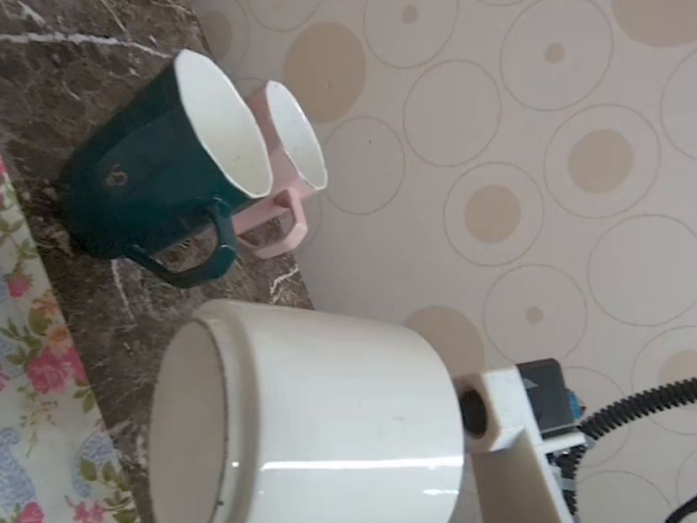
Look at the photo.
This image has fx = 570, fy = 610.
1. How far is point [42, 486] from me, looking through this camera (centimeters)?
Around 24.3cm
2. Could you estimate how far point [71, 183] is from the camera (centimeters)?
Around 32.3cm
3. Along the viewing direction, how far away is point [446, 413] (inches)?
Around 7.2in
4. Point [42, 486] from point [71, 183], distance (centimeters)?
Around 16.1cm
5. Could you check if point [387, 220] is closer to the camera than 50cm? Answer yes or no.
No
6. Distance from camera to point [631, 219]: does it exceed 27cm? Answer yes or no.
Yes
